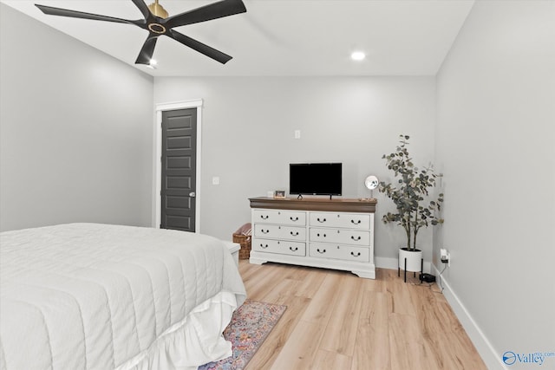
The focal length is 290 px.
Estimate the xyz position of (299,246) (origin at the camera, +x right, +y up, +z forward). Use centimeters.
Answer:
(27, -76, 356)

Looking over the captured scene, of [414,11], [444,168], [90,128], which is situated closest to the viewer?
[414,11]

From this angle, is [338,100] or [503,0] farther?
[338,100]

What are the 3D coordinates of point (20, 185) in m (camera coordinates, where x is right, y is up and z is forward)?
(-2.58, 0.00, 2.89)

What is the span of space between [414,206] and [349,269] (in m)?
1.01

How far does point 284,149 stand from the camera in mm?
4062

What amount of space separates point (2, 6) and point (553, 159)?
4.30 meters

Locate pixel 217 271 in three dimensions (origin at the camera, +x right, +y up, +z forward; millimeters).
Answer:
(-381, -549, 1822)

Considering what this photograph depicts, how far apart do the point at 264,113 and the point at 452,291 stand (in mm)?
3104

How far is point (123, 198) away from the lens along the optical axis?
13.6 feet

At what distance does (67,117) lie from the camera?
3324 millimetres

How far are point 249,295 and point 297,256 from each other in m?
1.02

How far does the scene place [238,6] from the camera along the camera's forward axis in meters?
1.86

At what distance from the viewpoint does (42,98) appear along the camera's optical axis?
10.1 ft

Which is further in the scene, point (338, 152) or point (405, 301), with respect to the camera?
point (338, 152)

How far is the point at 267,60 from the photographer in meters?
3.51

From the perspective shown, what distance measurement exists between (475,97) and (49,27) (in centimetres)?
415

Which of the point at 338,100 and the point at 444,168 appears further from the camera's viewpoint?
the point at 338,100

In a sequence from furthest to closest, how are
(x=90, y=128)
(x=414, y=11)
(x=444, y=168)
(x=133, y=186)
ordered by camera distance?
(x=133, y=186)
(x=90, y=128)
(x=444, y=168)
(x=414, y=11)

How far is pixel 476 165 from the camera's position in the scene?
2.00 meters

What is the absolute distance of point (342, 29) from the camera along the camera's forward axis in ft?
8.66

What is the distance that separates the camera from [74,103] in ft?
11.1

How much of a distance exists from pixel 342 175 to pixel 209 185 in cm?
200
